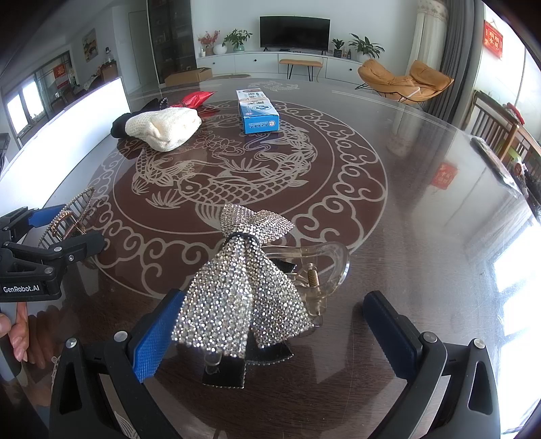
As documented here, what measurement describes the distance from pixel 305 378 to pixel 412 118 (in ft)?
1.512

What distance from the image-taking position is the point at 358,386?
8.2 cm

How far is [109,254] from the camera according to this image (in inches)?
5.02

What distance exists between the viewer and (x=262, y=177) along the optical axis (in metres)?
0.175

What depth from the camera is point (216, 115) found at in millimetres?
262

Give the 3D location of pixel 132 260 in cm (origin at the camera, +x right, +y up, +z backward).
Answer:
(-10.4, -2.1, -12.6)

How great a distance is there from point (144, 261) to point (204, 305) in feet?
0.295

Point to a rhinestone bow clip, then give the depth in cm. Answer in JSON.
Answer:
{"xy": [241, 287], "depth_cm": 7.3}

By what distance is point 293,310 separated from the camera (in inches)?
2.92

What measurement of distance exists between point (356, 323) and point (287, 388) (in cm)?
5.3

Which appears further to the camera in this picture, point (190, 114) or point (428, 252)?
point (190, 114)

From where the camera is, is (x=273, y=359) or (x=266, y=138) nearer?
(x=273, y=359)

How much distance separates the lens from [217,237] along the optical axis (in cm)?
13.8

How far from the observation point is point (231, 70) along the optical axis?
215.4 cm

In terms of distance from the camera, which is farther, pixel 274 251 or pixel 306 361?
pixel 274 251

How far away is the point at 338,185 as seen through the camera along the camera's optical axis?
0.170m

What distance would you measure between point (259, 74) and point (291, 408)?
2.986 metres

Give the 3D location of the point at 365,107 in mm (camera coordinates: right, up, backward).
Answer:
(167, 228, -306)
